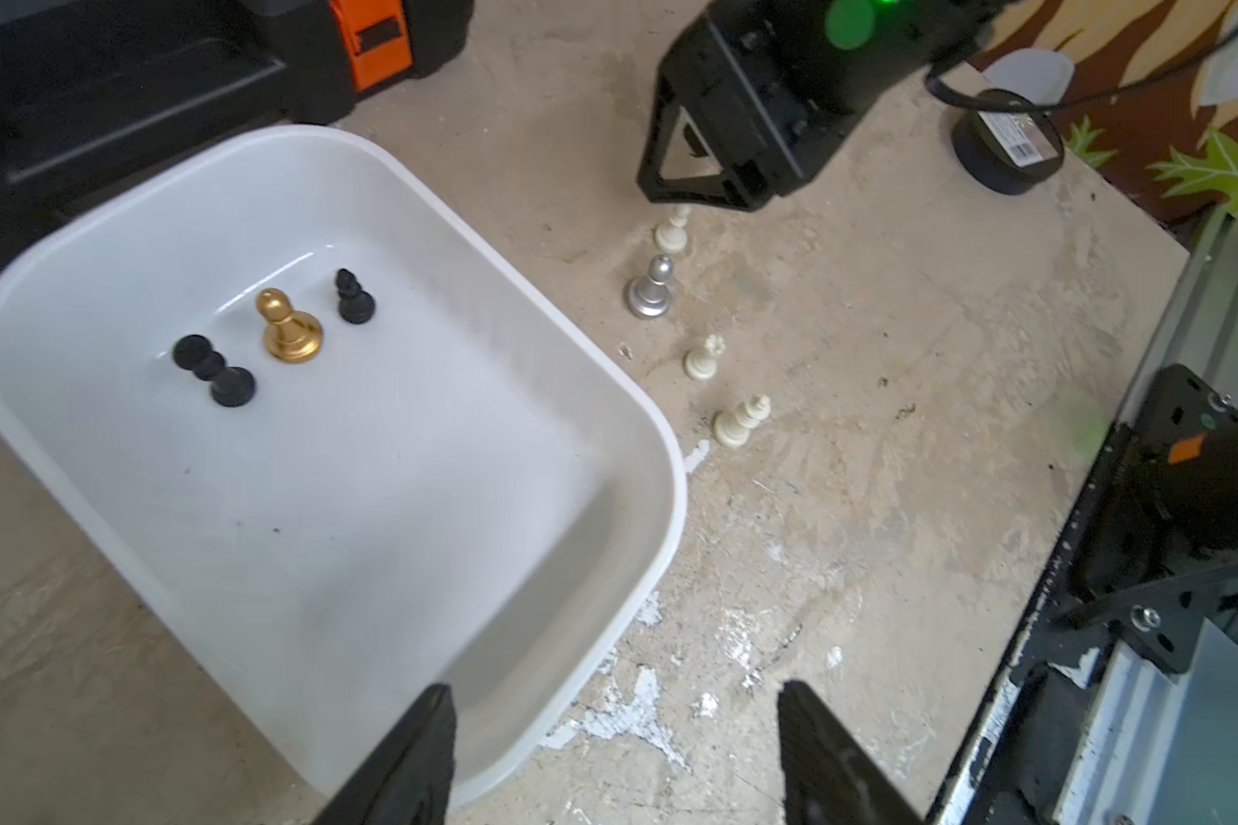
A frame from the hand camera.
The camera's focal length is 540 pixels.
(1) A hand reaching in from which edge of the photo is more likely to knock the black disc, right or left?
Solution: Right.
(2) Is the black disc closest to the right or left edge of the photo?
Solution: Right.
